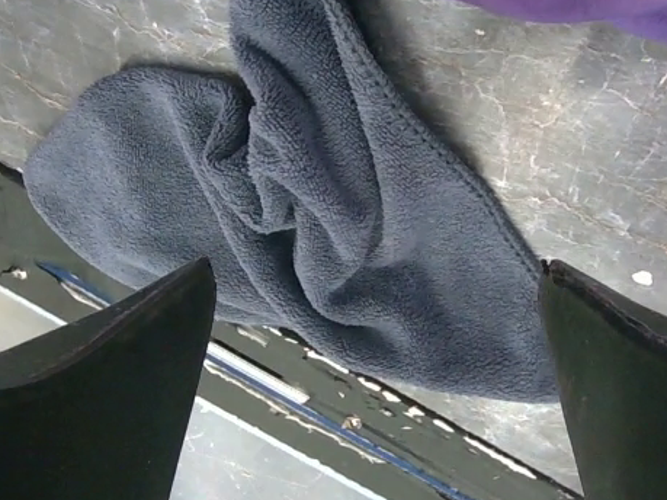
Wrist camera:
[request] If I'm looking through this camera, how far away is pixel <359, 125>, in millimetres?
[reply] It's roughly 189 millimetres from the lens.
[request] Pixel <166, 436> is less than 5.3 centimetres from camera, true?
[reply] No.
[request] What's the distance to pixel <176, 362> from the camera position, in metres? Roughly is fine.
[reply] Around 0.13 metres.
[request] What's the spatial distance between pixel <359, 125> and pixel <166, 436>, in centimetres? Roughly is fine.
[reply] Looks like 11 centimetres.
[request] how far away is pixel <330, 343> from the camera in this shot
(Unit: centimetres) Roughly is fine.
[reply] The depth is 24 centimetres.
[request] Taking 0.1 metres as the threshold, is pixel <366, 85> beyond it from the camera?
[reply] Yes.
